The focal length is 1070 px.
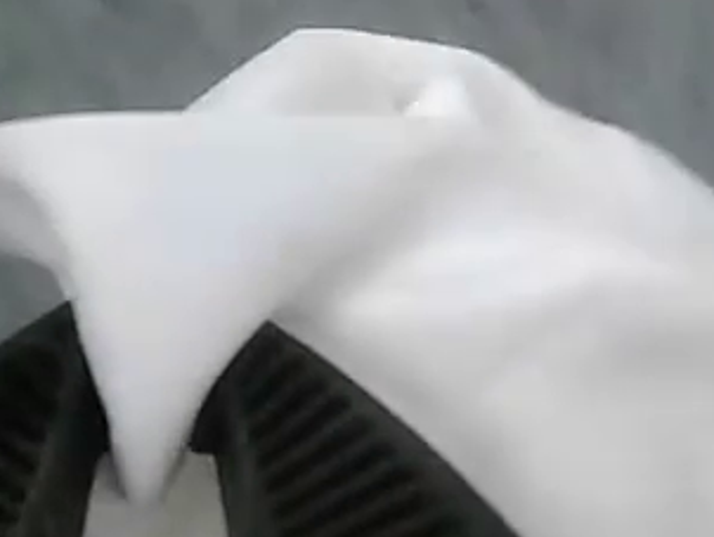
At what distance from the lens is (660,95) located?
0.900 feet

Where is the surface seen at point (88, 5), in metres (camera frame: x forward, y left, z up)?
(0.231, 0.060, 0.058)

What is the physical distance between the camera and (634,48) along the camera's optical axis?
273 millimetres

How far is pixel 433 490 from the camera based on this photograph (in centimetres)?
10.0

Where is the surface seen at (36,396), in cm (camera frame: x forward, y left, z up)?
(11.0, 3.3, -1.3)

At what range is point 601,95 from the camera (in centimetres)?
26.9

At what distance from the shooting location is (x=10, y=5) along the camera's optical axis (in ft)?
0.74

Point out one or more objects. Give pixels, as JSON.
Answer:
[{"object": "white shirt", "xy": [476, 259]}]

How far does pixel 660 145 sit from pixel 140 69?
0.13 metres

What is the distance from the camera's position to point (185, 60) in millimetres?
238

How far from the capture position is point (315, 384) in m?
0.12

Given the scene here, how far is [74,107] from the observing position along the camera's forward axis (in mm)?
228
